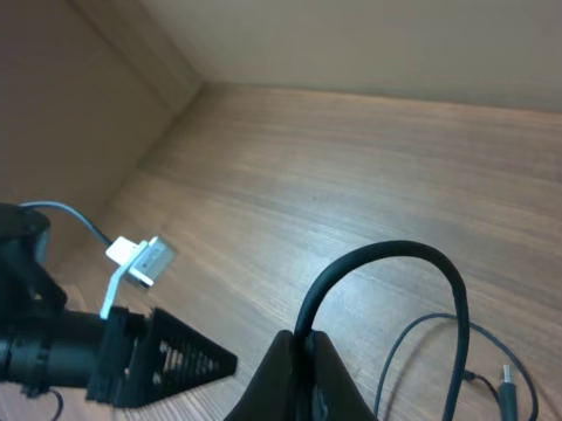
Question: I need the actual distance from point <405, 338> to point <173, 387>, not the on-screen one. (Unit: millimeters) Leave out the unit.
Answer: 235

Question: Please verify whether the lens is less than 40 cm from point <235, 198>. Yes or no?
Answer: no

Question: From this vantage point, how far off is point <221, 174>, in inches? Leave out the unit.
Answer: 28.2

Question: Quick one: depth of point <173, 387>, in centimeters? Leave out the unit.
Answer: 26.6

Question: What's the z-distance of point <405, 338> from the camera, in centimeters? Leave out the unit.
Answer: 38.5

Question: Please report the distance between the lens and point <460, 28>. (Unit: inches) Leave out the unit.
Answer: 16.7

